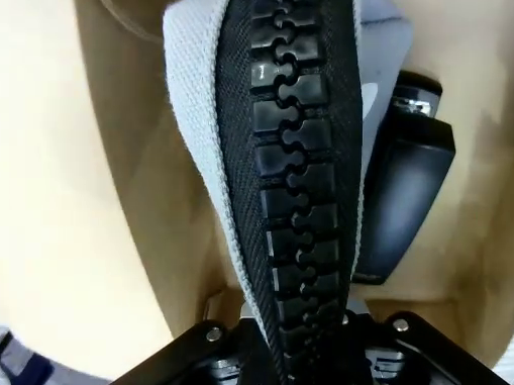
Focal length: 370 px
narrower than 6.7 cm, the black stapler seen at (402, 200)? -> Yes.
Which is the closer of the two, the grey-blue case seen at (289, 189) or the black stapler seen at (402, 200)? -> That would be the grey-blue case.
